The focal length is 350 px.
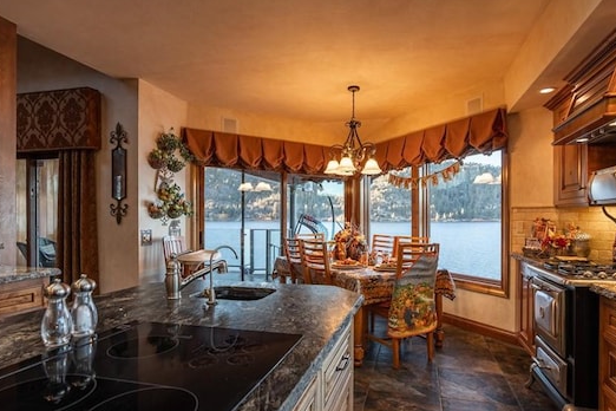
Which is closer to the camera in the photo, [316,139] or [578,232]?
[578,232]

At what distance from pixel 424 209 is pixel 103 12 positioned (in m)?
3.72

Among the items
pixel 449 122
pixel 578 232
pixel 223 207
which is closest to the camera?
pixel 578 232

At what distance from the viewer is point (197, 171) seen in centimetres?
453

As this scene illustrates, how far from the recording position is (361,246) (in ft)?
11.9

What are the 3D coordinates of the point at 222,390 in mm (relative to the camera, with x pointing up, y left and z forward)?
(-409, 187, 782)

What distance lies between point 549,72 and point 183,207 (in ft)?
11.6

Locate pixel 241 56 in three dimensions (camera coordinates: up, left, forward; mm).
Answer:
(1284, 565, 3162)

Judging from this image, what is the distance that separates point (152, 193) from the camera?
3.85 m

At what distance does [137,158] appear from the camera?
3.69m

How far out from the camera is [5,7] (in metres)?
2.53

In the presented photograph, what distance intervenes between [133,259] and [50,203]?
1.32 m

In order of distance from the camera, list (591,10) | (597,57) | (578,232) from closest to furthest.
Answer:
(591,10) → (597,57) → (578,232)

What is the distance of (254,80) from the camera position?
3.71 metres

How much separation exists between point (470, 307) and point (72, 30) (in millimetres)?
4393

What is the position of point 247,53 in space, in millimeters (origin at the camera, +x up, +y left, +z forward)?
(1284, 507, 3111)

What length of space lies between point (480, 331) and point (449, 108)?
2477mm

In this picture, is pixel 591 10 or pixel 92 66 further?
pixel 92 66

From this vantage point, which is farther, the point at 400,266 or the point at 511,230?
the point at 511,230

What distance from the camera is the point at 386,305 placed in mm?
3189

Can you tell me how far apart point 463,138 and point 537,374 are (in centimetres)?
237

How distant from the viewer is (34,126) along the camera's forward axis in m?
3.91

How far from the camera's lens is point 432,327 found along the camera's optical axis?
116 inches
